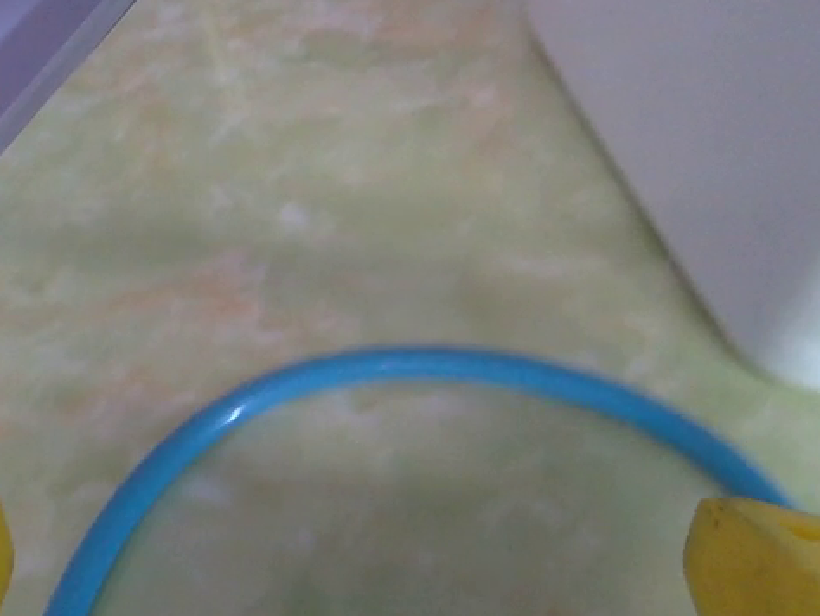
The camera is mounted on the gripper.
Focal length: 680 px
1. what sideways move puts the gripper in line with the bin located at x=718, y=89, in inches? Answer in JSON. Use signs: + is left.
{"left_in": -3.2}
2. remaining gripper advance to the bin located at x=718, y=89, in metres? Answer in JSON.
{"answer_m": 0.082}
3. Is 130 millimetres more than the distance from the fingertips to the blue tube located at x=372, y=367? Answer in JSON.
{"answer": true}
